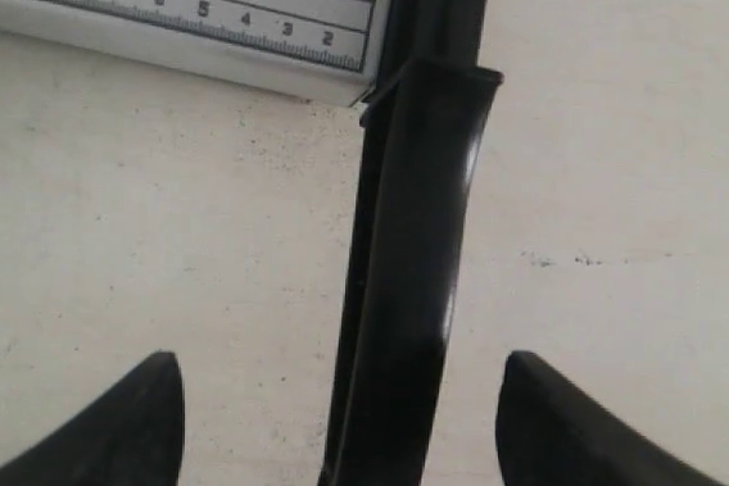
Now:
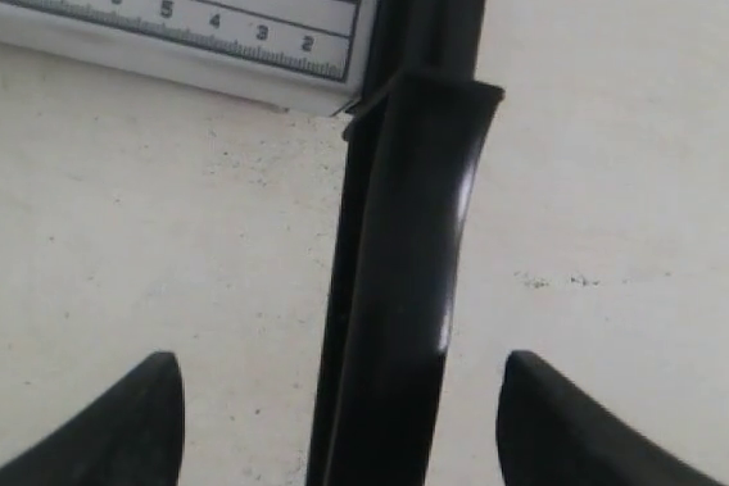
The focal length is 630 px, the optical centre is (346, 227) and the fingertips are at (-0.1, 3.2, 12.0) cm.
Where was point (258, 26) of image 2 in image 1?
[284, 23]
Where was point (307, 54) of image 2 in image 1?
[327, 48]
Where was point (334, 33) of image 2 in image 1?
[351, 29]
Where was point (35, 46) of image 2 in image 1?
[85, 45]
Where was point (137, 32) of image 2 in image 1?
[178, 30]
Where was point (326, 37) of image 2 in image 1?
[344, 32]
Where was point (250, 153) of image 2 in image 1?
[276, 141]
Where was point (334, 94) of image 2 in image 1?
[351, 84]
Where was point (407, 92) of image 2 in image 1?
[416, 79]
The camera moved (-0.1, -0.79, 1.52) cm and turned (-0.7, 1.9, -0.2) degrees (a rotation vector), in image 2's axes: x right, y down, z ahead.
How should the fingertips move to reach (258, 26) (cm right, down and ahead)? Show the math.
Same point in image 1: (284, 23)
Lens distortion: small
With the camera's turn undone = (284, 23) rotated by (0.7, -1.9, 0.2) degrees = (263, 13)
Shift in y = 13 - 26 = -13 px
Pixels from centre = 13 - 227 = -214 px
Depth = (focal length * move down - pixels from centre * move ahead) / shift = (630 * (-0.79) - (-214) * 1.52) / (-13) = (-497.7 - (-325.28)) / (-13) = -172.42 / (-13) = 13.3 cm
Right of the camera = (x - centre x) * depth / focal length = (258 - 346) * 13.3 / 630 = -1.9 cm
Down from the camera = (y - centre y) * depth / focal length = (26 - 227) * 13.3 / 630 = -4.2 cm
Offset = (right, down, depth) - fingertips = (-1.9, -4.2, 13.3) - (-0.1, 3.2, 12.0) = (-1.8, -7.4, 1.3) cm
Between the fingers? no
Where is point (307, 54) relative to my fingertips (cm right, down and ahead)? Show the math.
Same point in image 1: (327, 48)
Lens distortion: small
With the camera's turn undone = (327, 48) rotated by (0.7, -1.9, 0.2) degrees = (307, 39)
Shift in y = 39 - 54 = -15 px
Pixels from centre = 39 - 227 = -188 px
Depth = (focal length * move down - pixels from centre * move ahead) / shift = (630 * (-0.79) - (-188) * 1.52) / (-15) = (-497.7 - (-285.76)) / (-15) = -211.94 / (-15) = 14.1 cm
Right of the camera = (x - centre x) * depth / focal length = (307 - 346) * 14.1 / 630 = -0.9 cm
Down from the camera = (y - centre y) * depth / focal length = (54 - 227) * 14.1 / 630 = -3.9 cm
Offset = (right, down, depth) - fingertips = (-0.9, -3.9, 14.1) - (-0.1, 3.2, 12.0) = (-0.8, -7.1, 2.1) cm
Between the fingers? no
